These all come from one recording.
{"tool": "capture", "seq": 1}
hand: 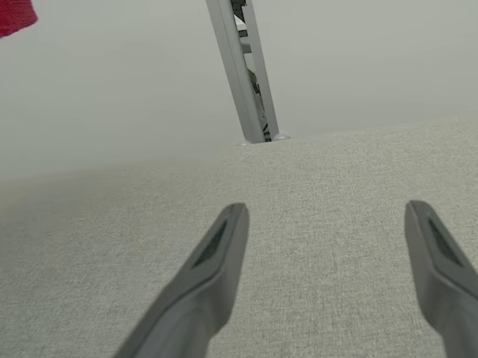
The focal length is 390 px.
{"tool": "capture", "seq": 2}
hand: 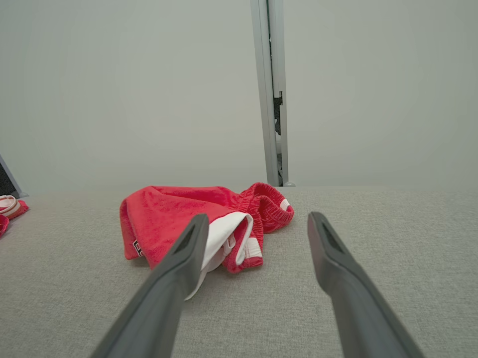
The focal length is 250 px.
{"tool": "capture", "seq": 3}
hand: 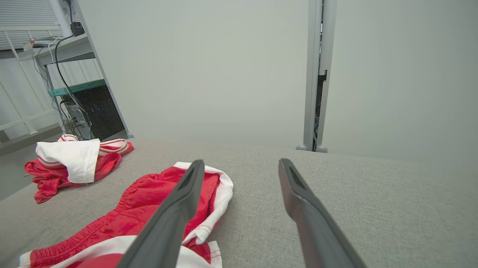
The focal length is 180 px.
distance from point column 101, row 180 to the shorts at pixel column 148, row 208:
213 mm.
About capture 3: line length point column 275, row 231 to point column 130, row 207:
205 mm.
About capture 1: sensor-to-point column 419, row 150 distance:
333 mm.
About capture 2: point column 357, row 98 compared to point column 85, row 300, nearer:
Point column 85, row 300.
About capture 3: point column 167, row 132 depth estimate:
917 mm.
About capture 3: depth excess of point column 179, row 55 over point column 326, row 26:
204 mm.
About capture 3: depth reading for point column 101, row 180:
373 mm.
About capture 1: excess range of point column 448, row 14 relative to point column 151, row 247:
255 mm.
